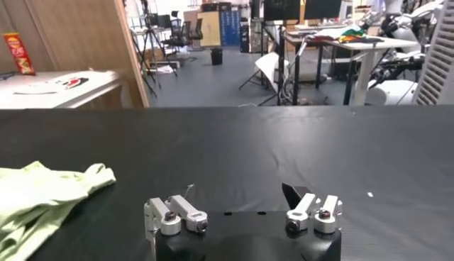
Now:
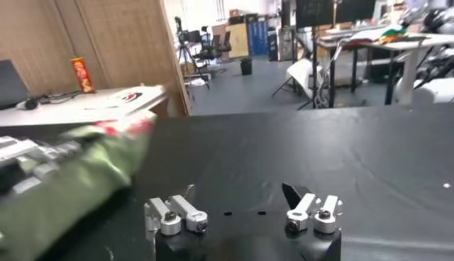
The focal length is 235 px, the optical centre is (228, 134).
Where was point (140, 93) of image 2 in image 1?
[86, 79]
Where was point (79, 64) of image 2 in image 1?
[15, 41]
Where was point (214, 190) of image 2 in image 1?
[132, 197]
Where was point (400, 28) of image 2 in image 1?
[359, 29]
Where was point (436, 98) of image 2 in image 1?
[388, 98]
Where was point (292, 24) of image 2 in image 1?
[261, 16]
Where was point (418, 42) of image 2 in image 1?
[373, 44]
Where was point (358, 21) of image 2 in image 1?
[325, 19]
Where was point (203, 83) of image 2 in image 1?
[172, 71]
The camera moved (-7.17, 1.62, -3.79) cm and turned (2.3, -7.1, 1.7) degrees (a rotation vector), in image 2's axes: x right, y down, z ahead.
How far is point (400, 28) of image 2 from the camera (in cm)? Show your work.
Match in image 1: (359, 29)
Lens distortion: small
Corrected for the turn = (359, 29) rotated by (-2.3, 7.1, -1.7) degrees = (394, 28)
Parallax in x = 394 − 400 = -6 px, too small to triangulate
Depth ≈ 149.9 cm
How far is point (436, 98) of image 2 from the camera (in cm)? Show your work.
Match in image 1: (388, 98)
Lens distortion: small
Corrected for the turn = (388, 98) rotated by (-2.3, 7.1, -1.7) degrees = (432, 99)
Parallax in x = 432 − 436 = -4 px, too small to triangulate
Depth ≈ 216.4 cm
